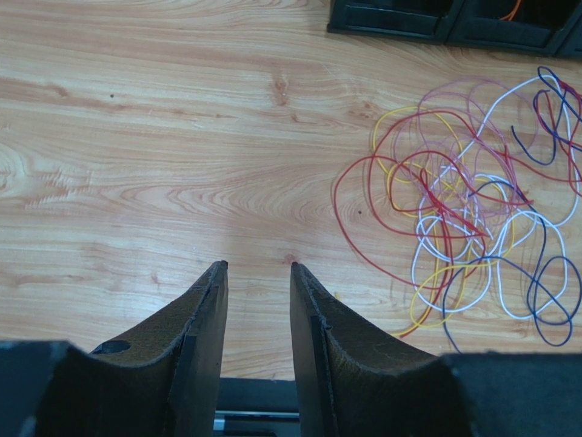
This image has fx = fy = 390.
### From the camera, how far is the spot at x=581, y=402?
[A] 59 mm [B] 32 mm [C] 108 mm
[B]

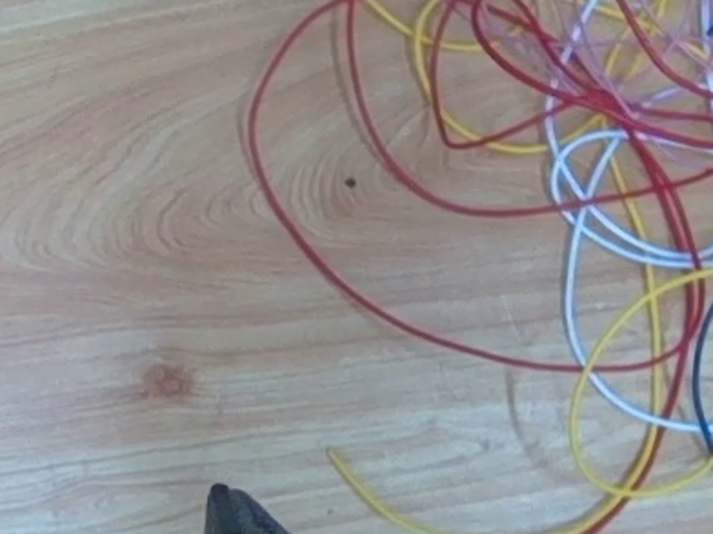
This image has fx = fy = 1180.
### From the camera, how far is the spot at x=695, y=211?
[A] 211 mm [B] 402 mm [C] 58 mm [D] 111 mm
[B]

